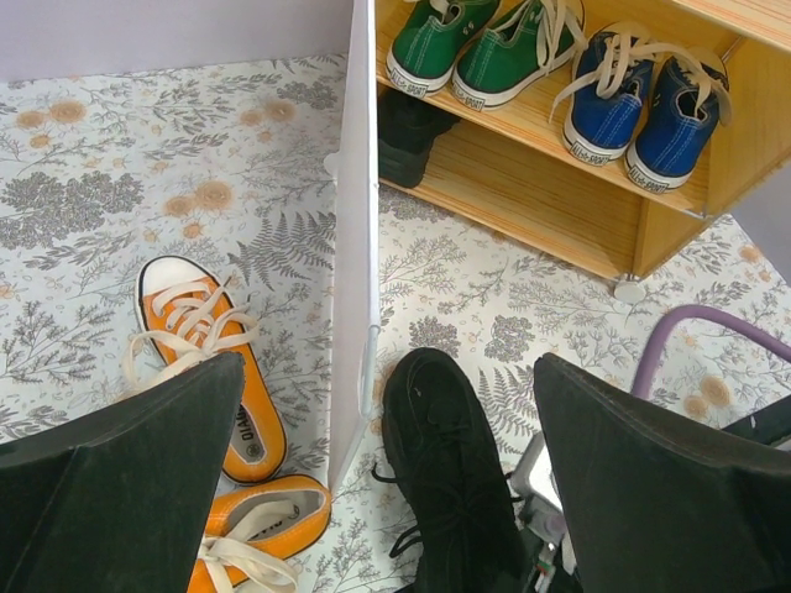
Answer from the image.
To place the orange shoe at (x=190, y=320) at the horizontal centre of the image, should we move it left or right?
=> right
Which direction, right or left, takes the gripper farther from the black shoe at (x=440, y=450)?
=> left
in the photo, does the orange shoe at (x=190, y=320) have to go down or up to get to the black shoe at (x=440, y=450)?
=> down
